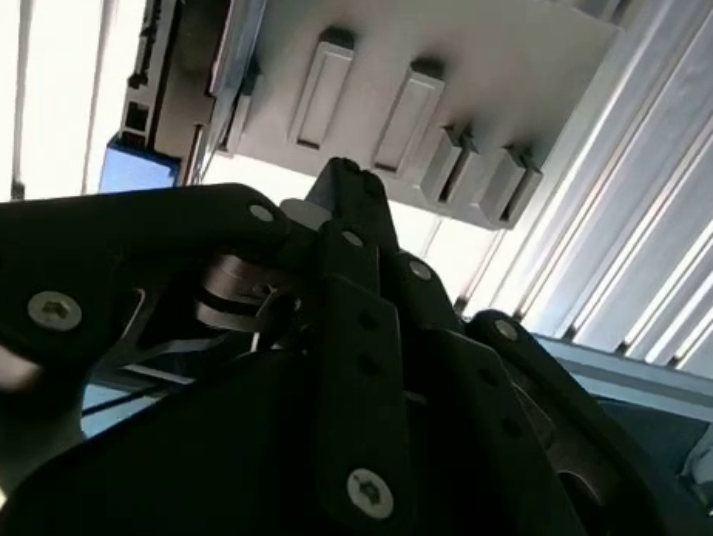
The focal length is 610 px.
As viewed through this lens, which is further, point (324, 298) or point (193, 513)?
point (324, 298)

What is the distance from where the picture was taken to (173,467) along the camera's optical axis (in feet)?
0.218

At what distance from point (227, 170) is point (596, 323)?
0.258 metres

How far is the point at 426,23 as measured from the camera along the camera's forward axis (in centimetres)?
29.3

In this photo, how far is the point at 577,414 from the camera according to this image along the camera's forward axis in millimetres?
111

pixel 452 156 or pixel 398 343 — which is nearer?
pixel 398 343

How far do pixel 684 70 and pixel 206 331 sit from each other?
1.014ft

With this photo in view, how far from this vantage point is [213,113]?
16.6 centimetres

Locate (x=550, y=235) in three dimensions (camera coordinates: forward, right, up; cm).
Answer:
(37.5, 11.5, 2.0)

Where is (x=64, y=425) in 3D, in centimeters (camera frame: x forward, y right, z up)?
(7.3, -3.6, -1.9)

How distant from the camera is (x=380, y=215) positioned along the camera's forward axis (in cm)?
14.8

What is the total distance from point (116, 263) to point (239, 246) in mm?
25

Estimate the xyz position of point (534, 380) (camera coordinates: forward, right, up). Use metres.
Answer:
(0.116, 0.033, -0.021)

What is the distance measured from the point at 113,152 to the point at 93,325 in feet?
0.340

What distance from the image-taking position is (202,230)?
0.101m

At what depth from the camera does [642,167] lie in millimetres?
352

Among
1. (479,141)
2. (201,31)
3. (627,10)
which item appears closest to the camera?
(201,31)

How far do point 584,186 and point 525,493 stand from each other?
307 mm

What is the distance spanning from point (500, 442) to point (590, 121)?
289 millimetres

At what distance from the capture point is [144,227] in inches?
3.70

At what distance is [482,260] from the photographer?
382 millimetres

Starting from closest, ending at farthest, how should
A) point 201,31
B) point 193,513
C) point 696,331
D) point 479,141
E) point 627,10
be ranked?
point 193,513
point 201,31
point 627,10
point 479,141
point 696,331
